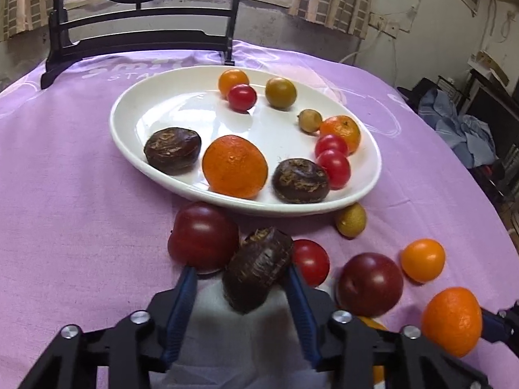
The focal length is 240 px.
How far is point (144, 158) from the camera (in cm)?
16.6
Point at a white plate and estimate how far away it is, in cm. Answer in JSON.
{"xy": [183, 97], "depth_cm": 25.2}
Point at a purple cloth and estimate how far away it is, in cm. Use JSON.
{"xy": [46, 231], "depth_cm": 13.2}
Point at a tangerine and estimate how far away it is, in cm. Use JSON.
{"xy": [233, 165], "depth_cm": 14.4}
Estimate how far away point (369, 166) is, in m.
0.19
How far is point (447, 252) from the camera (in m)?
0.17
